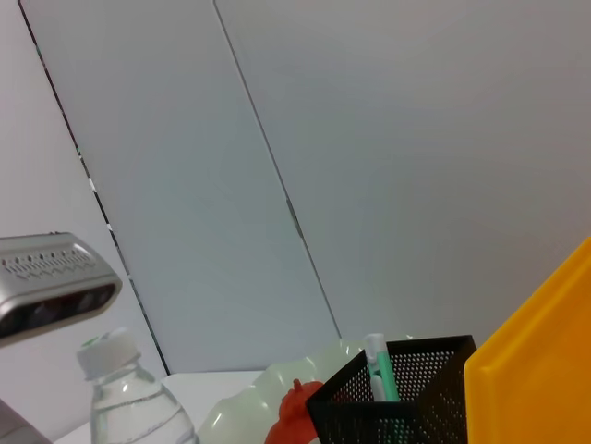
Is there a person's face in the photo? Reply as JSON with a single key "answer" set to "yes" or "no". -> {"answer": "no"}
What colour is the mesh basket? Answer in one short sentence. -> The mesh basket is black.
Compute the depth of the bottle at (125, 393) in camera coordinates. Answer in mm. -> About 328 mm.
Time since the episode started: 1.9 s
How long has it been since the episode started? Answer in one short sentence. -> It has been 1.9 s since the episode started.
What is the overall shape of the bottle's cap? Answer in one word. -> Cylindrical
